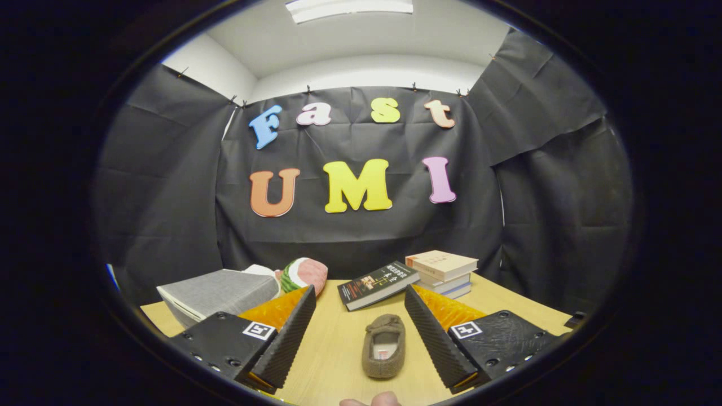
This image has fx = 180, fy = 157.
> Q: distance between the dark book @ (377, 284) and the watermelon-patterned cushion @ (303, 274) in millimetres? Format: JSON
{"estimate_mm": 253}
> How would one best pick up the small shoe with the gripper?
One should close the jaws gently on both sides of the shoe so that its soft material is not crushed.
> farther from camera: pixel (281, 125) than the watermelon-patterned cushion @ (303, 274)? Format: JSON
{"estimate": true}
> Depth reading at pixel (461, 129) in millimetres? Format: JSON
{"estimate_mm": 1000}
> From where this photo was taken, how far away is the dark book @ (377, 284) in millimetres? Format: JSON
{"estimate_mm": 538}
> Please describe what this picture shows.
A fisheye view shows a two-jawed gripper over a wooden table with a small shoe, several books and a soft pink and green item, in front of black curtains bearing colourful letters.
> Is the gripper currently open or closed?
The gripper is open.
